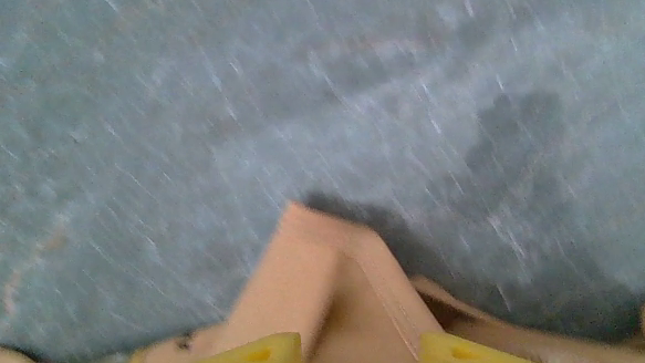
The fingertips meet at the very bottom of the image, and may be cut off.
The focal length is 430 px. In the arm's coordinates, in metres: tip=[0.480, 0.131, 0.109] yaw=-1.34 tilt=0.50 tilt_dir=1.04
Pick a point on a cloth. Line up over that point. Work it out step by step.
Cloth: pixel (328, 281)
Spot straight below the gripper: (438, 253)
Offset right in the image ≈ -0.040 m
Offset up in the image ≈ -0.010 m
Image right, in the arm's axes = (cos(yaw), sin(yaw)) = (cos(-1.34), sin(-1.34)) = (0.229, -0.973)
Image up, in the arm's axes = (-sin(yaw), cos(yaw)) = (0.973, 0.229)
Move = offset right × image right + offset up × image up = -0.040 × (0.229, -0.973) + (-0.010) × (0.973, 0.229) = (-0.019, 0.037) m
New position = tip + move = (0.480, 0.131) + (-0.019, 0.037) = (0.461, 0.168) m
Distance to move = √((-0.019)² + 0.037²) = 0.042 m
Lined up already (within 0.02 m)? 0.042 ≥ 0.02, so no
